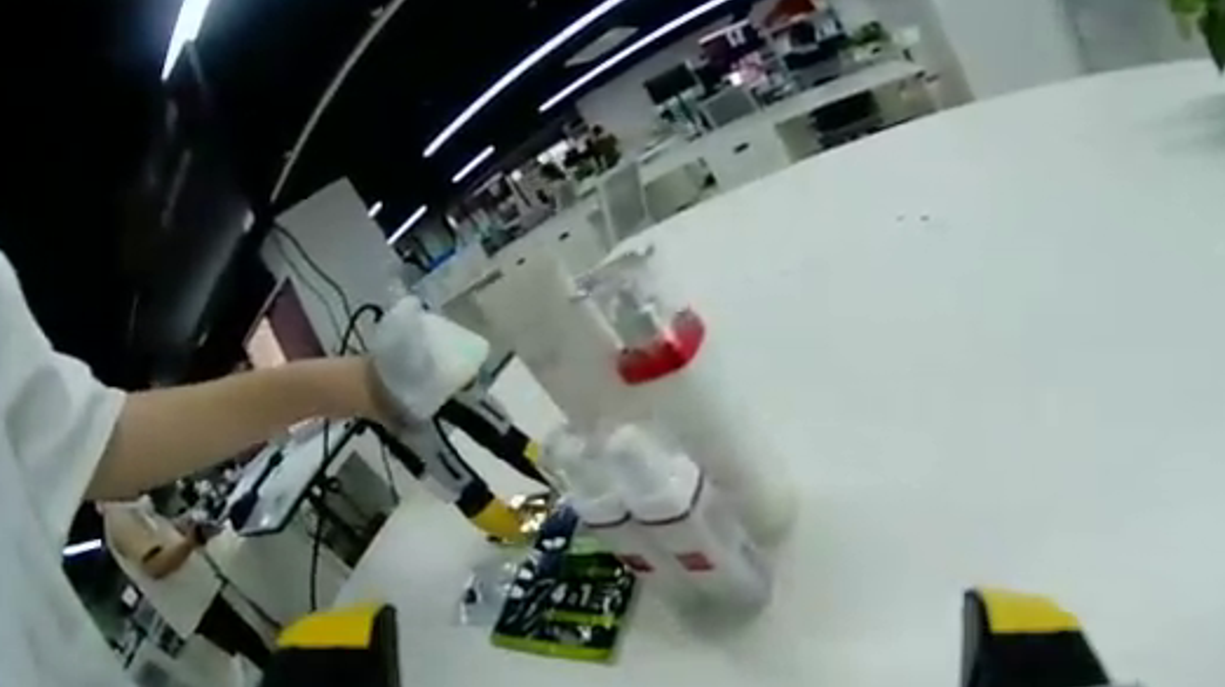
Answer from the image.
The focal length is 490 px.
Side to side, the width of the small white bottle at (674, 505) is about 37 millimetres.
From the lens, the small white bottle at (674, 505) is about 191 millimetres away.
